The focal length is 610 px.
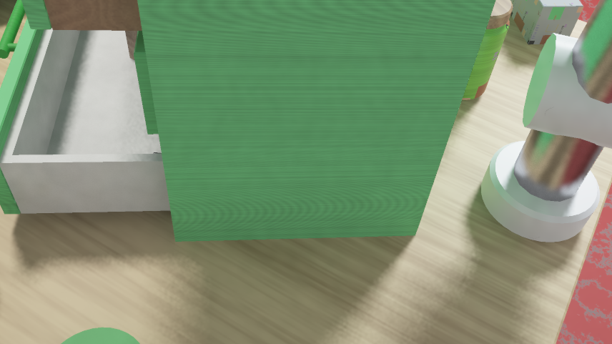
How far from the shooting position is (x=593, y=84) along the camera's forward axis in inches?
16.73

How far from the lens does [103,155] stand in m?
0.47

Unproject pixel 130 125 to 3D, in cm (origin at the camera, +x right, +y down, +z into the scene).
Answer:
(-16.4, -4.3, 57.2)

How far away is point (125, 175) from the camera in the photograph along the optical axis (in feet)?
1.56

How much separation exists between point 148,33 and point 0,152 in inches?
7.28

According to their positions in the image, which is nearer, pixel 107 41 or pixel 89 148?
pixel 89 148

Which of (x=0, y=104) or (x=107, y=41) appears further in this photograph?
(x=107, y=41)

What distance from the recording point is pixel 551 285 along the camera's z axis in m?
0.50

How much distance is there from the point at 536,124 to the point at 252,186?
0.22 meters

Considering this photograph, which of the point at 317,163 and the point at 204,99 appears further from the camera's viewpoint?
the point at 317,163

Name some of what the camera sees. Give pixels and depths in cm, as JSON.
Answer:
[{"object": "box", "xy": [545, 15], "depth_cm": 70.0}]

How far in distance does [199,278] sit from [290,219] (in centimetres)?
8.6

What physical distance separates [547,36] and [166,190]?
49.3cm

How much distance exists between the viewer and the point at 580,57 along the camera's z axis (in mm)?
424

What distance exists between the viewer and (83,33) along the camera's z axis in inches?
25.97

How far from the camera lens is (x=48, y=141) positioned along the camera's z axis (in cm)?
54.9

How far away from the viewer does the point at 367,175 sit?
0.46 m

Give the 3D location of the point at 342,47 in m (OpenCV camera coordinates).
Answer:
(0.022, -0.076, 0.373)
